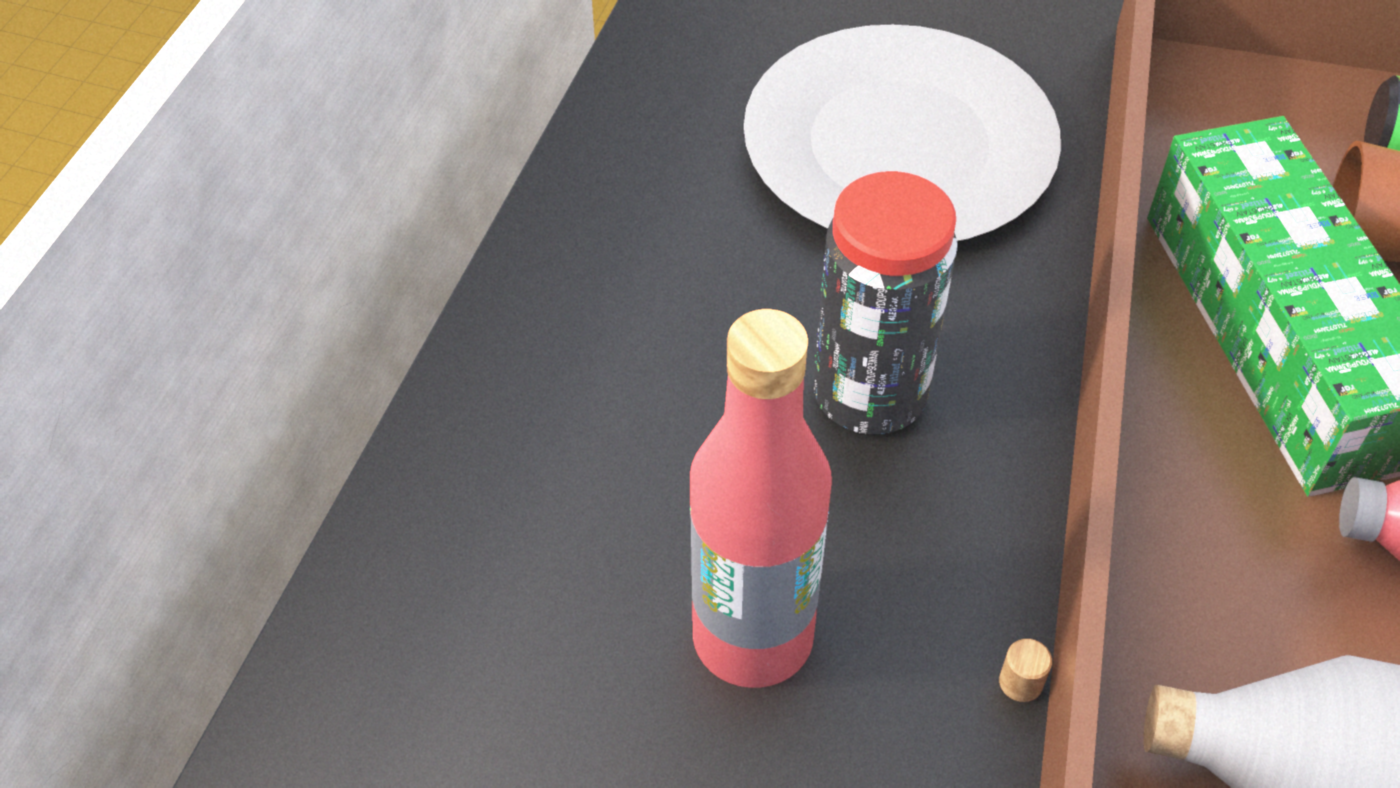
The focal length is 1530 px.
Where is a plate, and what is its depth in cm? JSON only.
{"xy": [903, 122], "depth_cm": 97.2}
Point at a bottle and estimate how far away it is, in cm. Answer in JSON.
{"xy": [759, 512], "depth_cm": 62.4}
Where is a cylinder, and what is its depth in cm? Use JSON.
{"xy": [1025, 670], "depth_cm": 71.8}
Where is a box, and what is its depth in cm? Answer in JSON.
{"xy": [1288, 296], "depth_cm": 79.5}
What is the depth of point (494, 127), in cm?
111.8
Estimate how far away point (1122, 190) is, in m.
0.837
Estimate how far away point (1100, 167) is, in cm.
95.3
